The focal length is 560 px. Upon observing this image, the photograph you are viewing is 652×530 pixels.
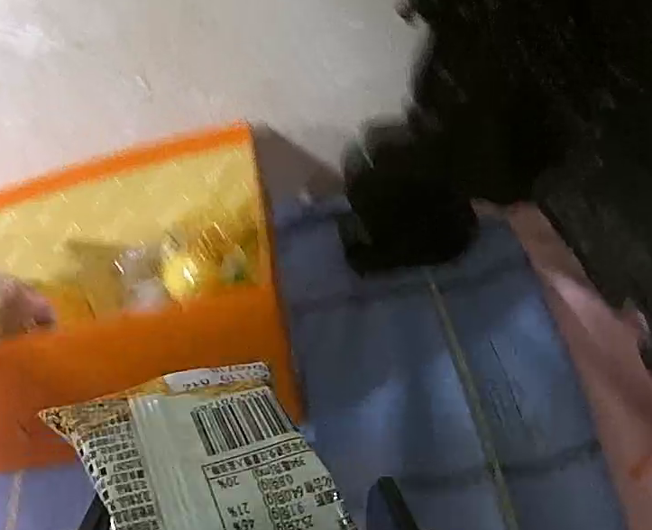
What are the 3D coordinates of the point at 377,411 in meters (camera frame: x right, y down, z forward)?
(0.033, 0.090, 0.339)

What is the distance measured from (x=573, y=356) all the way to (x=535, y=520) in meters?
0.125

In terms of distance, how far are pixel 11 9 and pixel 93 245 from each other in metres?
0.226

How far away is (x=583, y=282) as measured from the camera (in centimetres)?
38.6

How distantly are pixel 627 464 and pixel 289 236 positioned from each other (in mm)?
327

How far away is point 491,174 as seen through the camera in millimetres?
406

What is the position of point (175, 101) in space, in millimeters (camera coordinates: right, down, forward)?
(-120, -138, 435)

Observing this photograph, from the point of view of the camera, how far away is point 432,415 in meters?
0.331

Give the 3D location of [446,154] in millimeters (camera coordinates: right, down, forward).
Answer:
(88, -81, 393)

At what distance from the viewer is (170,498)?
0.091 meters

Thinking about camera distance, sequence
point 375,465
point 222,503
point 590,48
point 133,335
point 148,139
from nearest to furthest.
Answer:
point 222,503 < point 133,335 < point 375,465 < point 590,48 < point 148,139

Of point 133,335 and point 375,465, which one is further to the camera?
point 375,465

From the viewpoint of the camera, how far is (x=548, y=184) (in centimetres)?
40.0

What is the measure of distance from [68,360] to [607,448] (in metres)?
0.317

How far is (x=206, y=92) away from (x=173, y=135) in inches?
1.92

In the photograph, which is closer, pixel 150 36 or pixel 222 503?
pixel 222 503

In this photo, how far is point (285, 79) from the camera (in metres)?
0.436

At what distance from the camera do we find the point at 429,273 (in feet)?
1.443

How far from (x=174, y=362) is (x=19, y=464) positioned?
154 mm

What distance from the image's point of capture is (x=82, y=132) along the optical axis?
0.438 meters

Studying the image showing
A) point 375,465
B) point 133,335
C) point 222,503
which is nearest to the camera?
point 222,503

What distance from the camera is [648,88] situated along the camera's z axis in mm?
308

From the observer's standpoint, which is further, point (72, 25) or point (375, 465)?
point (72, 25)
